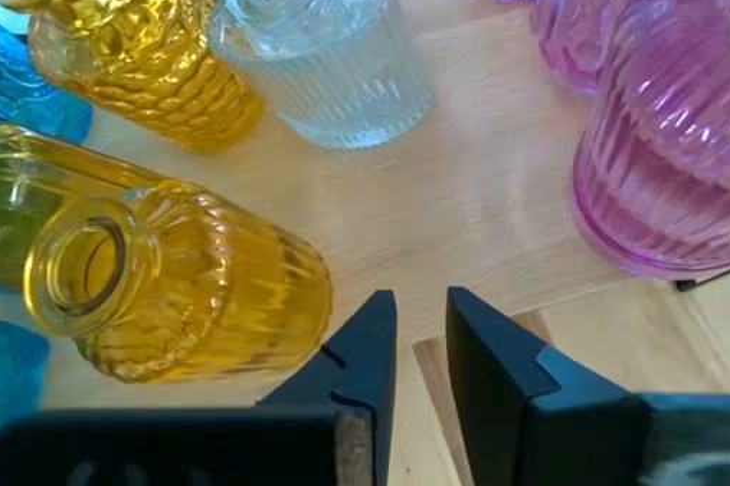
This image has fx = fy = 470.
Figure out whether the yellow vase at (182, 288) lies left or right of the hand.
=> left
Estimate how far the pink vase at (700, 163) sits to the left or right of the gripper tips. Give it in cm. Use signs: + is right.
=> 5.5
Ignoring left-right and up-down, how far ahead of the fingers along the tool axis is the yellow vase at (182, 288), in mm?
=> 12
